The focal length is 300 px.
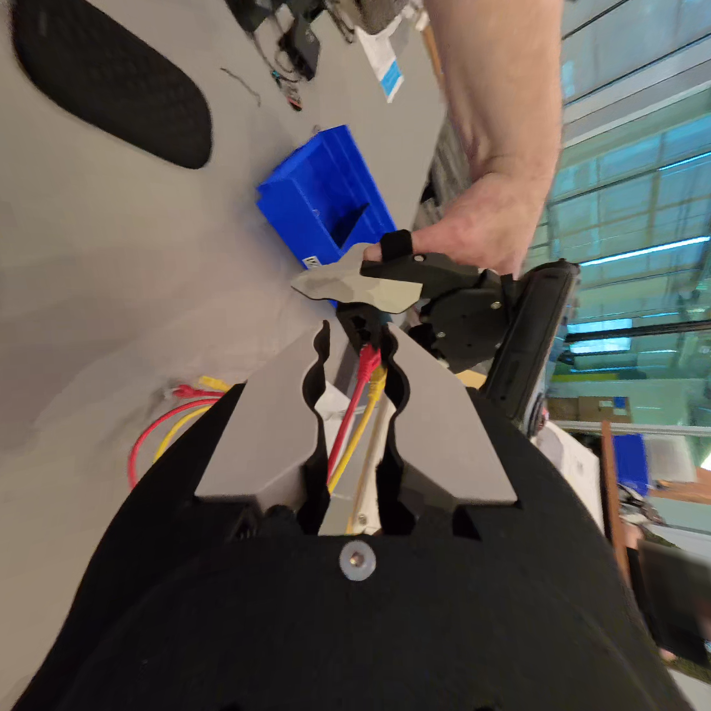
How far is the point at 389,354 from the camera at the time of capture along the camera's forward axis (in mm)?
128

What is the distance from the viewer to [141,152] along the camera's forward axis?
1.185 feet

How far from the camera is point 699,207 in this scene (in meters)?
4.474

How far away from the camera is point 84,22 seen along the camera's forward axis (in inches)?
12.27

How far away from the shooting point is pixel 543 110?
0.618 ft

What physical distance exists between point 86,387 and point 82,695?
1.182 ft

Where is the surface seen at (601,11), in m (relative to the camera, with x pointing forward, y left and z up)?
(3.248, -2.676, 3.744)

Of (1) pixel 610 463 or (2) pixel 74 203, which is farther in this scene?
(1) pixel 610 463

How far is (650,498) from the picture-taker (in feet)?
9.522

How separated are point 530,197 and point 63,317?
42.2cm

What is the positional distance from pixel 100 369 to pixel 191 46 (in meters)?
0.464

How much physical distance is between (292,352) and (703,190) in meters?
6.951

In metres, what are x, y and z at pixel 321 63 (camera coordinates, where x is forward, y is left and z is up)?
(0.735, 0.083, 0.720)

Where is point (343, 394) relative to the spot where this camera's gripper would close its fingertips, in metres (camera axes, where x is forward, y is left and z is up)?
(0.466, 0.026, -0.095)

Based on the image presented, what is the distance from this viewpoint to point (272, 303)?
1.630 feet

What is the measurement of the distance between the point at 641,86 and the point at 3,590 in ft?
19.781

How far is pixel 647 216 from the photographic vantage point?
15.706ft

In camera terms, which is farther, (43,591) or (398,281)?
(43,591)

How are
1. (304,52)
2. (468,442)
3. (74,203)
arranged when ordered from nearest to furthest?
(468,442), (74,203), (304,52)

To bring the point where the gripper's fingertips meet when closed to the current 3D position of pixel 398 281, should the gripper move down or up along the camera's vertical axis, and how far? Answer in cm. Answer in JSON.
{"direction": "up", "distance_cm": 3.2}

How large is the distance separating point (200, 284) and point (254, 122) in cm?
30.7

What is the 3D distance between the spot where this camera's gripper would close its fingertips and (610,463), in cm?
157.8

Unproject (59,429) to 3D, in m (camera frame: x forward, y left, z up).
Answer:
(0.286, 0.284, -0.071)

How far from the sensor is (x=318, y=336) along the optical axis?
0.121m

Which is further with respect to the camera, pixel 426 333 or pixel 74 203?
pixel 74 203

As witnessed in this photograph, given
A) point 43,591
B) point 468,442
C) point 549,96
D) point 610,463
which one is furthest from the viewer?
point 610,463

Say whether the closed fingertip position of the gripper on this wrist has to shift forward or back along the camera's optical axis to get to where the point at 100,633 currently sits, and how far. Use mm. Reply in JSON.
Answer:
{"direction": "back", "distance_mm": 108}
